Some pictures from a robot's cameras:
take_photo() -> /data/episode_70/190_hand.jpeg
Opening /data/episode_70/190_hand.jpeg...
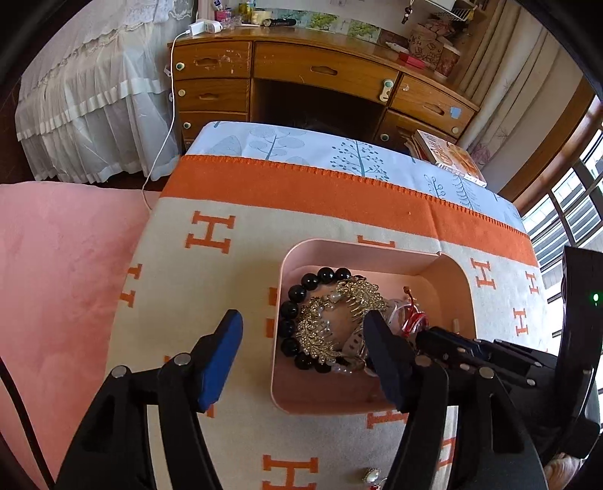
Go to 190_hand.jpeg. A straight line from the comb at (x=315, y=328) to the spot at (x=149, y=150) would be 42 inches long.
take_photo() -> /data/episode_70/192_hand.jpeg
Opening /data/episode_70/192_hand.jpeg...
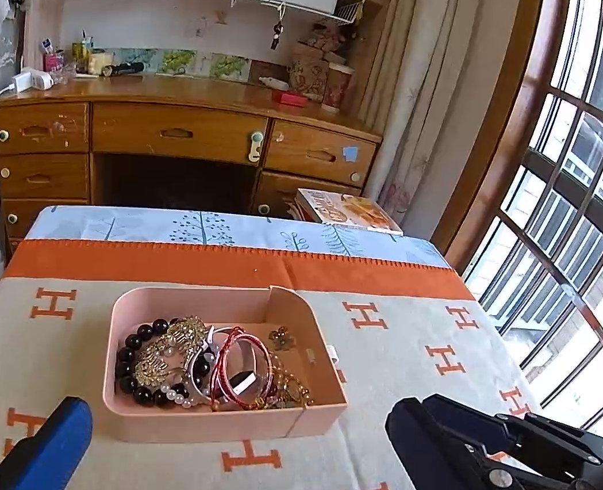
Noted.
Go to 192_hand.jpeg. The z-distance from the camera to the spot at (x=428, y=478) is 3 inches.
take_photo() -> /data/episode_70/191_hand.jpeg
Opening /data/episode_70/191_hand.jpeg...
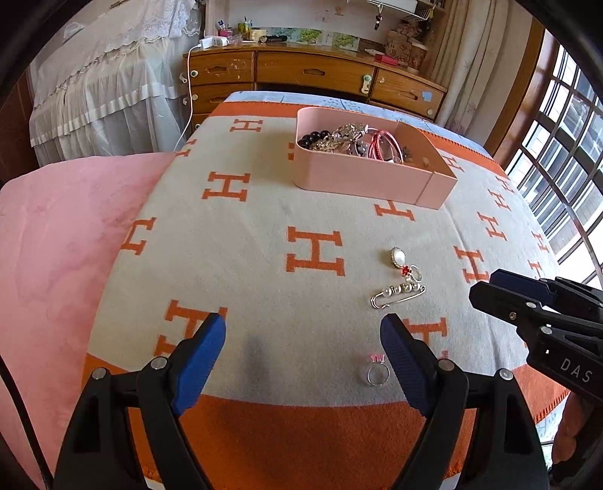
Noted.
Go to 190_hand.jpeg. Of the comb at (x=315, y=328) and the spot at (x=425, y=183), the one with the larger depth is the spot at (x=425, y=183).
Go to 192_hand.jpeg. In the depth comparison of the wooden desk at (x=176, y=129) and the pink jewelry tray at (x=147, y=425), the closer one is the pink jewelry tray.
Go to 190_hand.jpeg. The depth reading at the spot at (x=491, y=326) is 8 inches.
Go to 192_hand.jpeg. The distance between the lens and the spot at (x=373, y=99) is 43 inches.
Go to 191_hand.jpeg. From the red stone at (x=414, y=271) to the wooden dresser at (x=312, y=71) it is 37 inches.
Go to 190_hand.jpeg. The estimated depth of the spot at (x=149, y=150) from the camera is 32 inches.
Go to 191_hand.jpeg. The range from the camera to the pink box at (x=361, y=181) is 9 inches.
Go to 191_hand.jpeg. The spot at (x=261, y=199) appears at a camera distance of 9 inches.
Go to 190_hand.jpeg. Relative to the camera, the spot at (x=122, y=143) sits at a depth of 30 inches.
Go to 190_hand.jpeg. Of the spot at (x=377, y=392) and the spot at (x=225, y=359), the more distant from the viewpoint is the spot at (x=377, y=392).
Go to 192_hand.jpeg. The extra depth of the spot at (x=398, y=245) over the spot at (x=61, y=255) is 10 inches.
